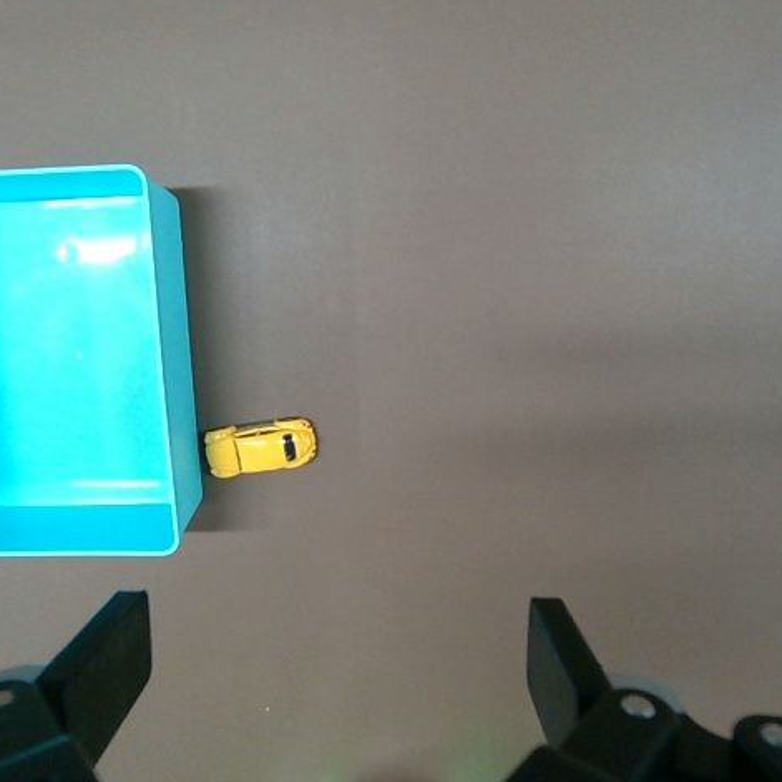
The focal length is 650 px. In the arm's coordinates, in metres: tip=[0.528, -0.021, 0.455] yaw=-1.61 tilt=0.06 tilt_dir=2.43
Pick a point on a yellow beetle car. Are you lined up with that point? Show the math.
Yellow beetle car: pixel (281, 442)
Where the gripper would land: (387, 391)
Offset right in the picture ~ -0.098 m
Offset up in the picture ~ -0.042 m
Picture right, in the arm's axes = (cos(yaw), sin(yaw)) = (cos(-1.61), sin(-1.61)) = (-0.039, -0.999)
Picture up, in the arm's axes = (-sin(yaw), cos(yaw)) = (0.999, -0.039)
Move = offset right * picture right + offset up * picture up = -0.098 * (-0.039, -0.999) + (-0.042) * (0.999, -0.039) = (-0.038, 0.100) m
New position = tip + move = (0.528, -0.021) + (-0.038, 0.100) = (0.490, 0.079) m
Distance to move = sqrt((-0.038)**2 + 0.100**2) = 0.107 m
Lined up (within 0.02 m)? 0.107 >= 0.02, so no
